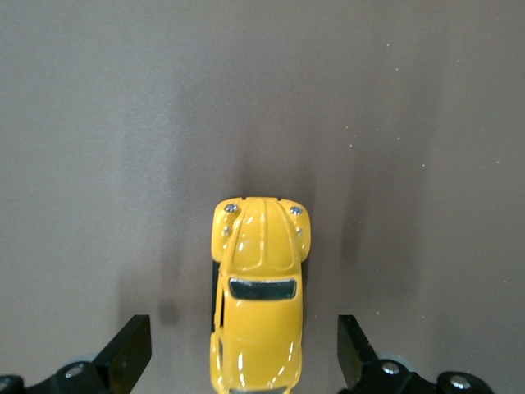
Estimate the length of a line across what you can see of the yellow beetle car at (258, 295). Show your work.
Real span ~ 4.1 cm
Opposite edges: (214, 295), (302, 296)
Apparent span = sqrt((302 - 214)**2 + (296 - 295)**2) = 88 px
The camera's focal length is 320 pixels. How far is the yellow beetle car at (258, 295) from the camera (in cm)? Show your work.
Distance from the camera = focal length * real span / apparent span = 320 * 4.1 / 88 = 14.9 cm
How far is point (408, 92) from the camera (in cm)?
16.9
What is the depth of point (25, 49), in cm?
14.7
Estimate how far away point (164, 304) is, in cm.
16.6
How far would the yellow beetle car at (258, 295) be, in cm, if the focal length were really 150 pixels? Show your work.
Distance from the camera = focal length * real span / apparent span = 150 * 4.1 / 88 = 7.0 cm
